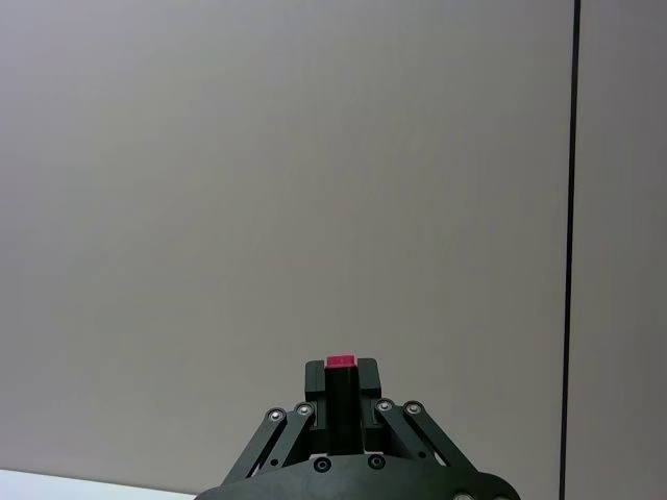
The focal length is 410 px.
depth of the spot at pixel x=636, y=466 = 12.9 inches.
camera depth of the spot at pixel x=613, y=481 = 13.1 inches.
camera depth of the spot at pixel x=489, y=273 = 13.1 inches.
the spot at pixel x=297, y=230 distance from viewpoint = 14.6 inches.
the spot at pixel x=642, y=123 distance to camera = 11.3 inches.
